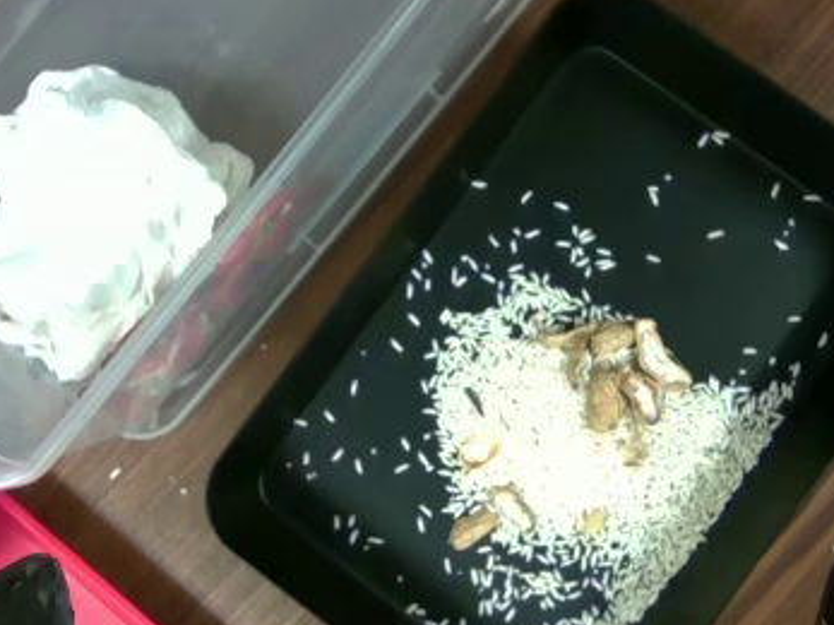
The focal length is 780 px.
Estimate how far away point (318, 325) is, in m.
0.320
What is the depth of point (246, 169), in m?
0.329
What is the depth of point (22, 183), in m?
0.319
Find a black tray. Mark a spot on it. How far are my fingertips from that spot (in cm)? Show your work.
Where the fingertips would meet: at (440, 597), depth ≈ 9.5 cm
Black tray: at (623, 85), depth ≈ 33.7 cm
Ahead = object depth - fingertip depth = 33.7 - 9.5 = 24.2 cm
Right of the fingertips ≈ 7.9 cm
Down from the fingertips ≈ -13.2 cm
Total distance = √(ahead² + right² + down²) = √(24.2² + 7.9² + (-13.2)²) = 28.7 cm
